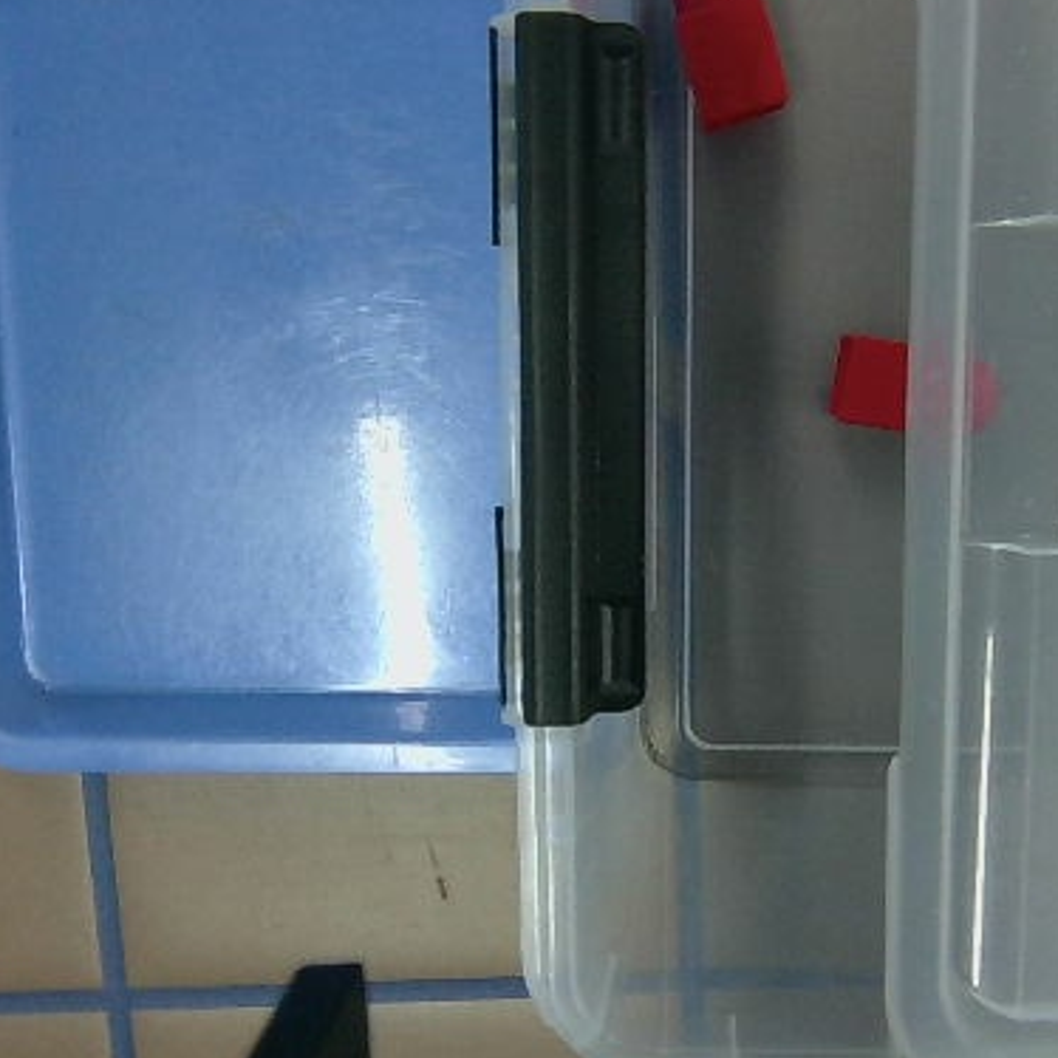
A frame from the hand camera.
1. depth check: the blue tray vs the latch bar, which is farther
The blue tray, by depth.
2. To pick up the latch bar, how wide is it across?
Around 3.2 cm across.
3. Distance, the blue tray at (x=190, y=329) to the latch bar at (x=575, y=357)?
It comes to 23.3 cm.
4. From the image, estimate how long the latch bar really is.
Probably 17.7 cm.
